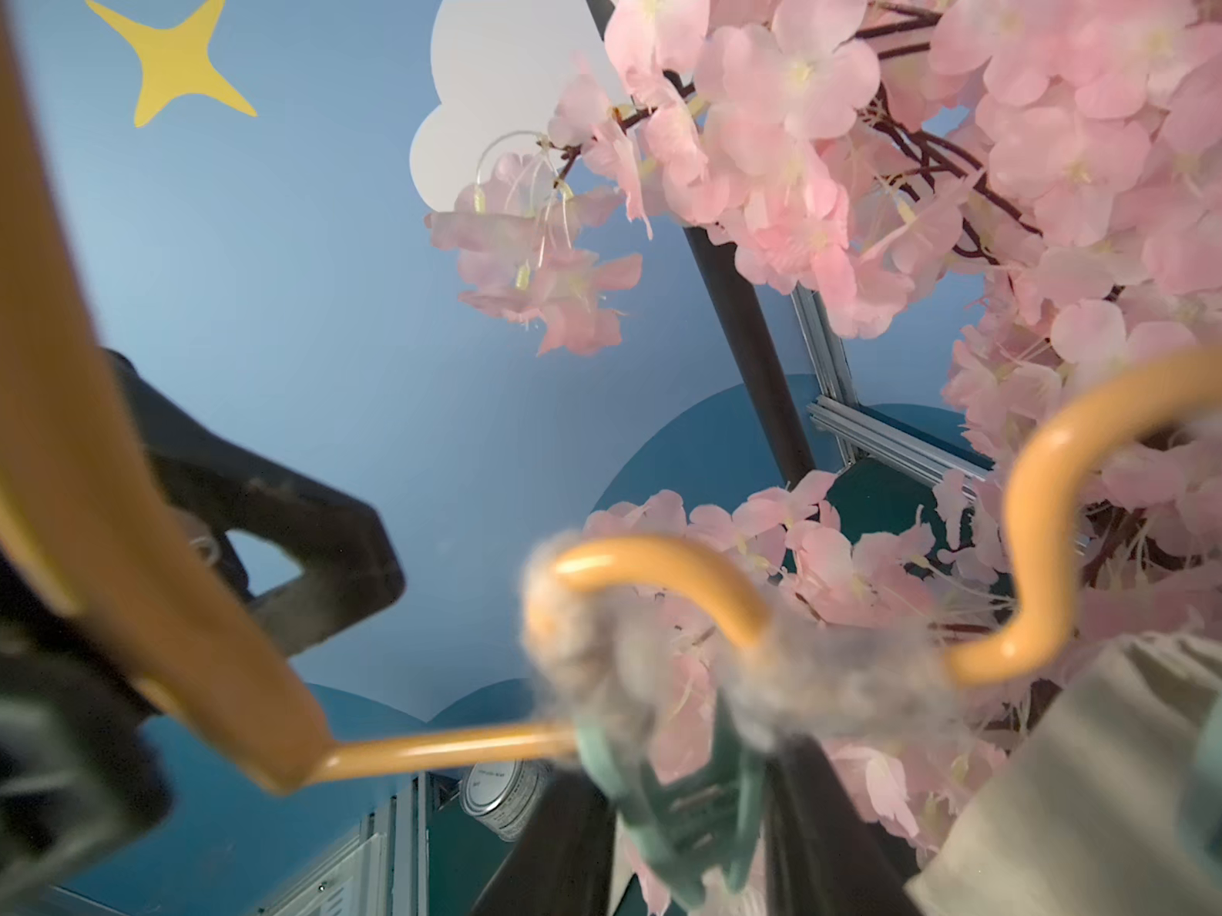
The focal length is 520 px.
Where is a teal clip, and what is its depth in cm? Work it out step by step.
Position in the image: (692, 820)
Opposite edges: (627, 827), (749, 747)
Size in pixels = sqrt((749 - 627)**2 + (827 - 747)**2) = 146 px
Physical size ~ 2.2 cm
Depth = focal length * physical size / size in pixels = 520 * 2.2 / 146 = 7.8 cm
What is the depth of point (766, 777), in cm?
7.9
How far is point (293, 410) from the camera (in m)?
0.516
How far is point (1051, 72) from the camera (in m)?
0.148
